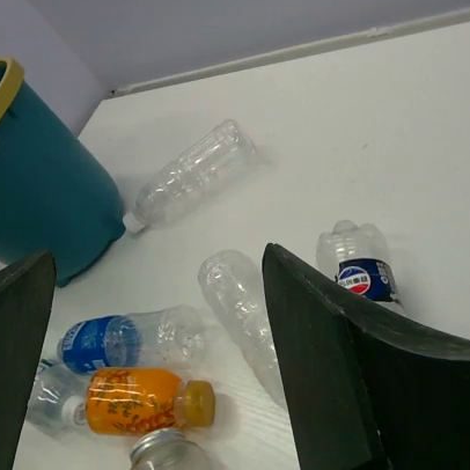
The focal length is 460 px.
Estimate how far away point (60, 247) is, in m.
0.63
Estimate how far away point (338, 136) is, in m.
0.56
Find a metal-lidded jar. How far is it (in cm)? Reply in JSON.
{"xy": [163, 449], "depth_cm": 38.2}
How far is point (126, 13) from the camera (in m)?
0.85
